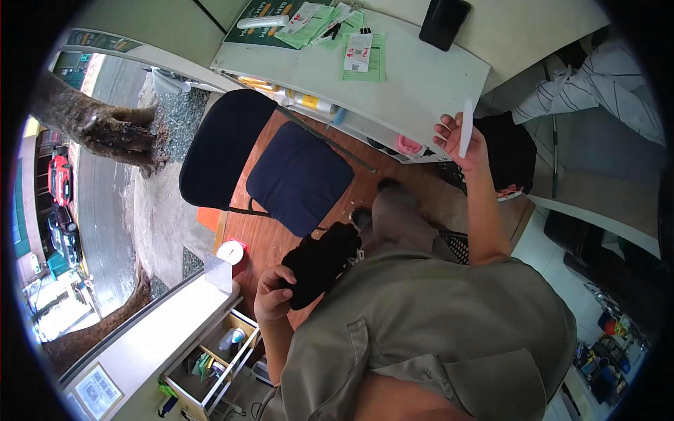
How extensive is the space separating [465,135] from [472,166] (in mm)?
71

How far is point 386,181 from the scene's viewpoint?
1.17 m

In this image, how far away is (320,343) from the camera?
23.8 centimetres

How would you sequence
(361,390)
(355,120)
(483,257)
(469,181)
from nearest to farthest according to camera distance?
(361,390)
(483,257)
(469,181)
(355,120)

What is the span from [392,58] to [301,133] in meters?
0.49

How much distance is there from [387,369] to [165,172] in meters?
2.53

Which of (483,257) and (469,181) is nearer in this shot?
(483,257)

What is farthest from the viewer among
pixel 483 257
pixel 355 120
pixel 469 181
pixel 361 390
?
pixel 355 120

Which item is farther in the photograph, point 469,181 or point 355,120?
point 355,120

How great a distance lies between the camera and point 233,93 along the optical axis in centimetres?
46.2

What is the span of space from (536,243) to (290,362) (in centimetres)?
178.3

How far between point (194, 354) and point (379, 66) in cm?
161.2

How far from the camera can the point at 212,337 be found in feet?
3.77

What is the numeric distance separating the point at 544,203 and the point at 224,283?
90.65 inches

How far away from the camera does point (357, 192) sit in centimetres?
119.3

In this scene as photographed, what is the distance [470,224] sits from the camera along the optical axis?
0.35 m

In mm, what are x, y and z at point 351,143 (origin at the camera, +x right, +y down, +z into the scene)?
(30, -411, 1145)

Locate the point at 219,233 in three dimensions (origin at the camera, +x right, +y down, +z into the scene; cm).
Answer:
(-91.1, 11.7, 137.5)

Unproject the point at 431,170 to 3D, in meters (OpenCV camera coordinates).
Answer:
(0.489, -0.269, 1.145)

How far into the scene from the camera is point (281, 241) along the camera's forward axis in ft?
4.38

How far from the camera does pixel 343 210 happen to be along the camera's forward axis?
1.22 meters

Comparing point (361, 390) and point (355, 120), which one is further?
point (355, 120)

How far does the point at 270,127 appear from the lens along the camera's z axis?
1171 millimetres
